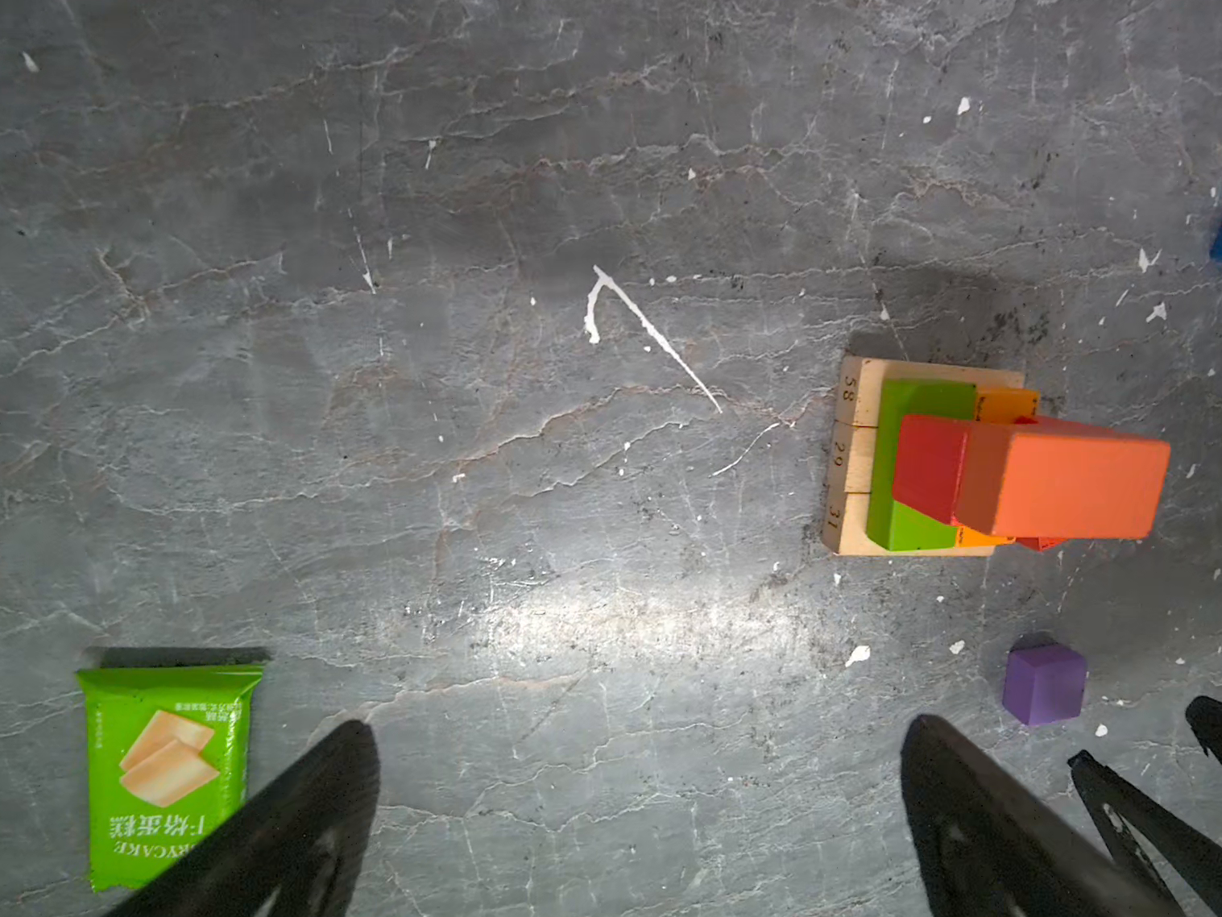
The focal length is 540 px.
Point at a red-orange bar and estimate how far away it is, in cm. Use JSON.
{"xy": [1066, 486], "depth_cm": 15.9}
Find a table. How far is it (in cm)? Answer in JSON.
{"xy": [456, 408], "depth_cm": 19.3}
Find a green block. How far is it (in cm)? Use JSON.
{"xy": [919, 397], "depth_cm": 19.4}
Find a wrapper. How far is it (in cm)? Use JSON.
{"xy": [166, 774], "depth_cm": 18.3}
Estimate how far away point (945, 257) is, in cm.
21.9
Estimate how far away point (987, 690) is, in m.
0.27
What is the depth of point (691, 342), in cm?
20.5
